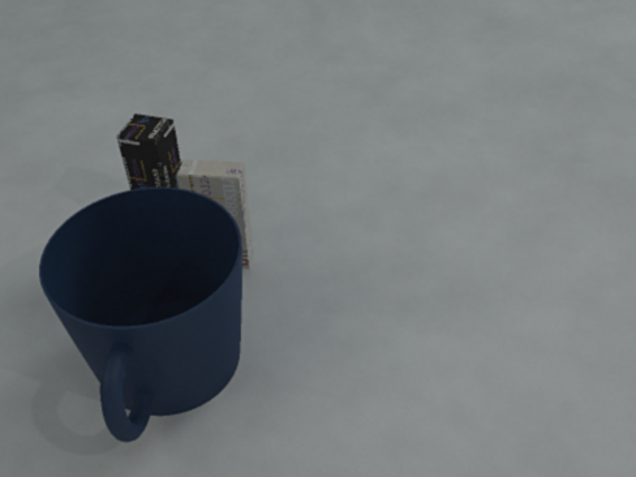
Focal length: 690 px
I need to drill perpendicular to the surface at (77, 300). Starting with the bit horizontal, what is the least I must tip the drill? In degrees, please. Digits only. 6
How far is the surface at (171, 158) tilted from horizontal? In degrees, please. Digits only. 90
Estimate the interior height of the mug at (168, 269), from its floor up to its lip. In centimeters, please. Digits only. 7.8
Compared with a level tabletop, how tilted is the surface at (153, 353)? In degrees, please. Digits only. 85
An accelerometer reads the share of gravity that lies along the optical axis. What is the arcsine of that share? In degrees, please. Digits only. 43
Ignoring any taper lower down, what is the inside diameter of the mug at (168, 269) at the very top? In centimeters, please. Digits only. 9.3
